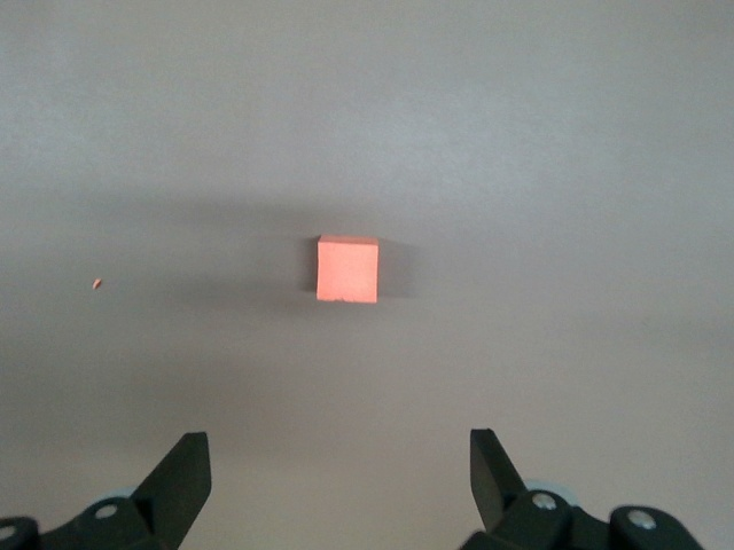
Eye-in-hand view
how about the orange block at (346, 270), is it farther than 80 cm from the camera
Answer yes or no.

no

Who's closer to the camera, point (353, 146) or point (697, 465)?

point (353, 146)

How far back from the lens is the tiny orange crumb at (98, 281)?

52.3 cm

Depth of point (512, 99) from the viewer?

47.7 cm

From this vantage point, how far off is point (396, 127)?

48.4 cm

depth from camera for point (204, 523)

59.4 cm

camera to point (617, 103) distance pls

47.8 cm

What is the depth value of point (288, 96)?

47.8 cm

